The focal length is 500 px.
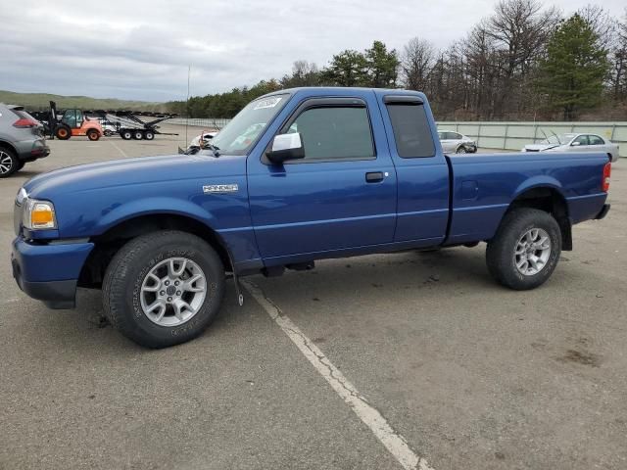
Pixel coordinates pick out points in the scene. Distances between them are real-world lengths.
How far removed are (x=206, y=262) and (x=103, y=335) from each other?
1.02 meters

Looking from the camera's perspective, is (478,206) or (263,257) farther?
(478,206)

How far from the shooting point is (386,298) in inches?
187

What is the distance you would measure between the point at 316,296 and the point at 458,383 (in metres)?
1.87

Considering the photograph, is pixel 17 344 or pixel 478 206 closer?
pixel 17 344

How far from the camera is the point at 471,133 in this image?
133 ft

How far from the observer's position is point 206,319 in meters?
3.73

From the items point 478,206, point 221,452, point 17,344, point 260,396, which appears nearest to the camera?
point 221,452

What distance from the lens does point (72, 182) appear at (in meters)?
3.33

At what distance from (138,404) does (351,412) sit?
125 cm

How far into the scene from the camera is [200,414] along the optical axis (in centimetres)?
282

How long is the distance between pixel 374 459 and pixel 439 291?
9.05 feet

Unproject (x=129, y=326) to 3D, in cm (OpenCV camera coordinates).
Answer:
(-127, 63, 342)

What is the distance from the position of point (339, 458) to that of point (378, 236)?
84.2 inches

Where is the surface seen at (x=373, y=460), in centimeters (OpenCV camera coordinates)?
(30, 111, 243)

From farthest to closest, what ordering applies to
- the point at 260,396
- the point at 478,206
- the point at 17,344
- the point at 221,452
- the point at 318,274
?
the point at 318,274 → the point at 478,206 → the point at 17,344 → the point at 260,396 → the point at 221,452

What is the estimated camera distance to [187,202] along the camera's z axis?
352 cm

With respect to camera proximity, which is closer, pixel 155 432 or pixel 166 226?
pixel 155 432

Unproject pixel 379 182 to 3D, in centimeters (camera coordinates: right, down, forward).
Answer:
(55, -43, 410)

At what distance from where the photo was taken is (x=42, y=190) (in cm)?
333

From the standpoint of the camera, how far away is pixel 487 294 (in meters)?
4.87

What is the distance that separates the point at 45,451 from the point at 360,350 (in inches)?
80.7

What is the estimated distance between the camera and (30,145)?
42.0ft
